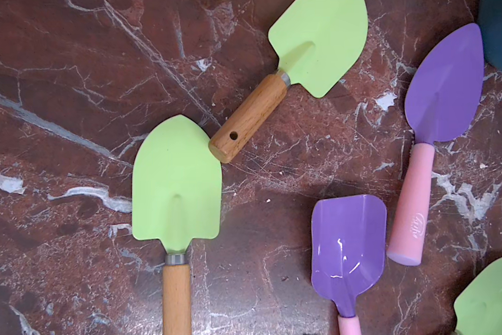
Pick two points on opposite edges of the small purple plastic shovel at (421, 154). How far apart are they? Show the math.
Physical span ≈ 21.0 cm
Opposite edges: (386, 251), (470, 23)
Span in pixels = √((470 - 386)² + (251 - 23)²) = 243 px
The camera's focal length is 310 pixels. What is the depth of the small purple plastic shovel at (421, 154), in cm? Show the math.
Depth = focal length × physical span / span in pixels = 310 × 21.0 / 243 = 26.8 cm
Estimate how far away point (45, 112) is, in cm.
25.0
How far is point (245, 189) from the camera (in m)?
0.275
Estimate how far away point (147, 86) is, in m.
0.262
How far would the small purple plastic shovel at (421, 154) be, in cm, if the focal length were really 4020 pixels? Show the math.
Depth = focal length × physical span / span in pixels = 4020 × 21.0 / 243 = 347.4 cm
